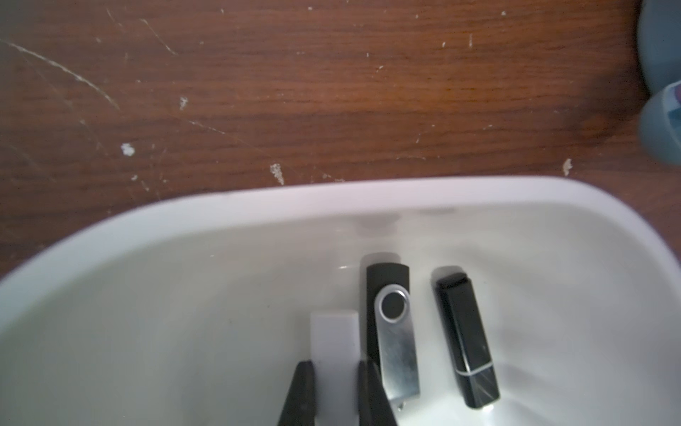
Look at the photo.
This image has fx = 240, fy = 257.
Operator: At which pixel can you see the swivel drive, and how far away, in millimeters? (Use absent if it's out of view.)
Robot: column 396, row 342, 97mm
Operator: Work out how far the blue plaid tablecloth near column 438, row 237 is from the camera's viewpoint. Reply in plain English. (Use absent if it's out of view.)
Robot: absent
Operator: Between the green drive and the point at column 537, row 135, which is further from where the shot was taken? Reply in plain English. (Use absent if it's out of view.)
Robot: absent
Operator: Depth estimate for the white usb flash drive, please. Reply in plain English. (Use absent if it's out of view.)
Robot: The white usb flash drive lies at roughly 84mm from the camera.
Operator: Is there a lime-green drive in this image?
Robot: nope
